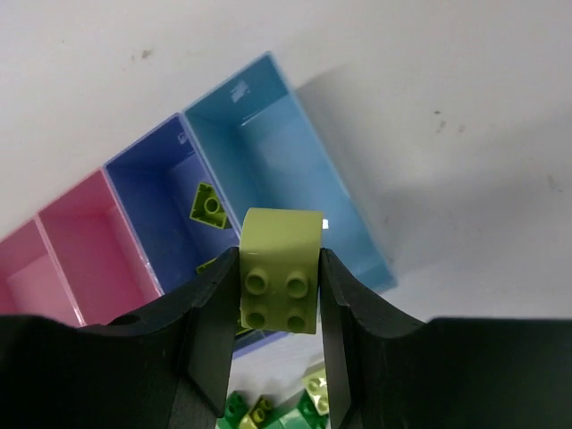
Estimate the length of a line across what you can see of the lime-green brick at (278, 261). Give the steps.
Physical span: about 4.9 cm
Endpoints: (275, 331), (282, 209)
Apparent span = sqrt((282 - 275)^2 + (331 - 209)^2) = 122 px
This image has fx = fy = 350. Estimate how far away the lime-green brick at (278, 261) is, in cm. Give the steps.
Distance = focal length * physical span / apparent span = 350 * 4.9 / 122 = 14.1 cm
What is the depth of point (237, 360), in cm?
30.6
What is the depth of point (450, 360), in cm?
3.2
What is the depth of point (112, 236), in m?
0.330
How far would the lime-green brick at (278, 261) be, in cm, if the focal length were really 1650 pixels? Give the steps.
Distance = focal length * physical span / apparent span = 1650 * 4.9 / 122 = 66.3 cm
